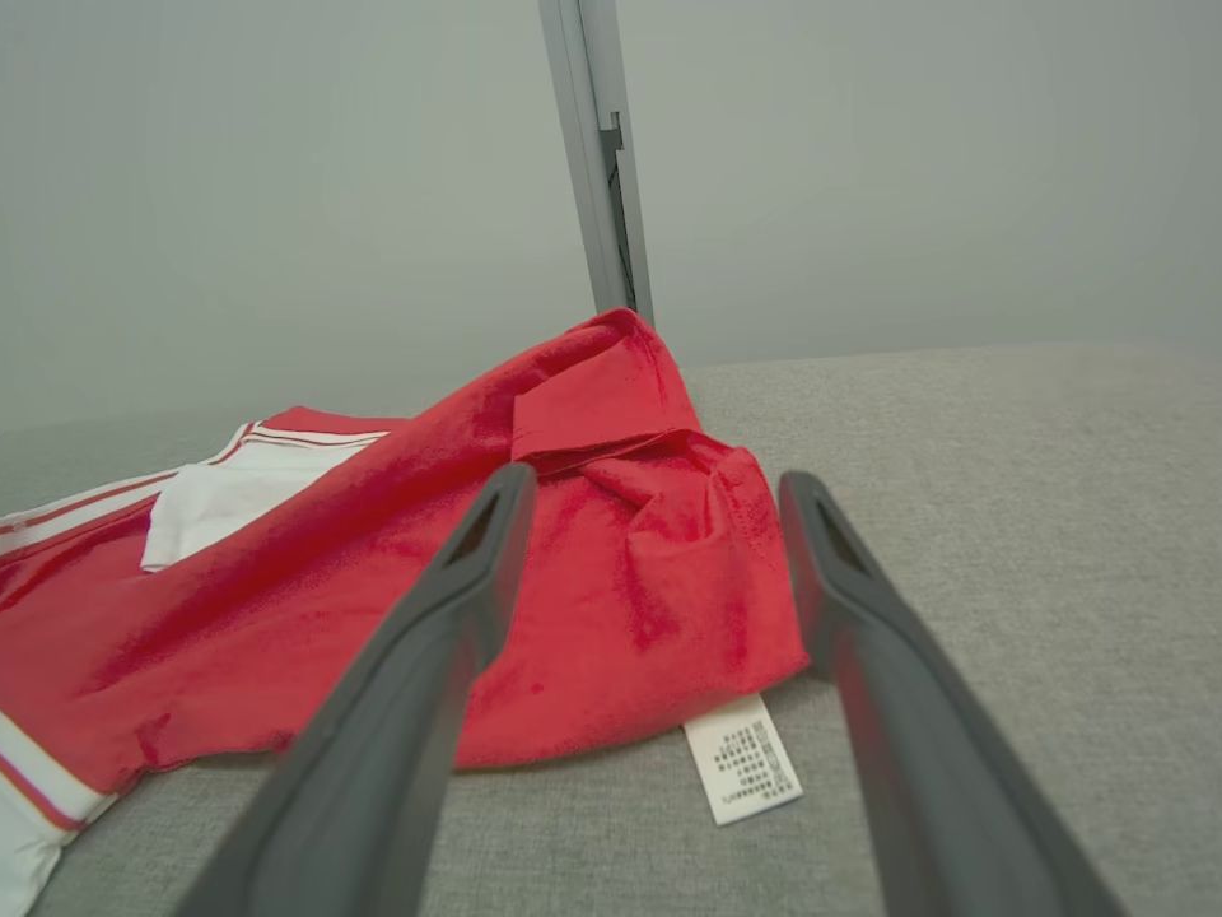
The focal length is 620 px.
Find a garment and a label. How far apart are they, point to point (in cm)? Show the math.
Garment: at (360, 573), depth ≈ 25.0 cm
Label: at (741, 759), depth ≈ 17.6 cm
Gap in the image plane ≈ 15.0 cm
Depth gap = 25.0 − 17.6 = 7.4 cm
Total distance = √(gap in the image plane² + depth gap²) = √(15.0² + 7.4²) = 16.7 cm
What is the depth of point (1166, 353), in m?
0.363
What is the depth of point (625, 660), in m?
0.192
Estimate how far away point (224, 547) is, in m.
0.240
